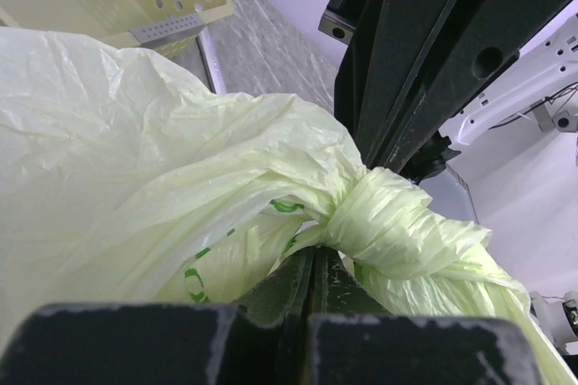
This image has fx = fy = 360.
<question>Looking at the image, how far left or right of the fingertips is the knot @ (x=394, y=223)? Round it. Don't use digits.</question>
<answer>right by one inch</answer>
<question>camera to the knot @ (x=394, y=223) distance pls
Round it. Don't use digits.</question>
<answer>four inches</answer>
